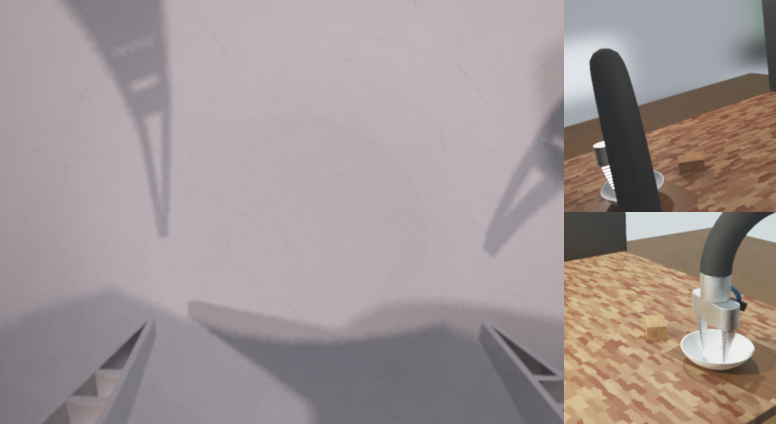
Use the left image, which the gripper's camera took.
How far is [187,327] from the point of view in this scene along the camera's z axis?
0.144 meters

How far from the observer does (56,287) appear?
0.130 meters

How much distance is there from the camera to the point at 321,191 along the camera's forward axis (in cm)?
13.2

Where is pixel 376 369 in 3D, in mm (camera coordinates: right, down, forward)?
(29, 48, 149)

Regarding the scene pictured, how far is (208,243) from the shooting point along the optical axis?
136 mm

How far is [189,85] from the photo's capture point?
0.121 meters

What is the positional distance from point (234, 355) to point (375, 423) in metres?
0.048

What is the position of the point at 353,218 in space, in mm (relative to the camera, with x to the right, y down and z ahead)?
(19, 2, 135)

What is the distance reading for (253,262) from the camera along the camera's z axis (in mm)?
138

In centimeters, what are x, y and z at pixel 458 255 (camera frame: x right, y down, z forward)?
(4.9, 1.2, 13.8)

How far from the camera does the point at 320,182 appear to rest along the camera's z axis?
131 mm

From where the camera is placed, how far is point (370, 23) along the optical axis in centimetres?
11.3

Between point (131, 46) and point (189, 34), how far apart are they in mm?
13

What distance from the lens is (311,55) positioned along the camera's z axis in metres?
0.119
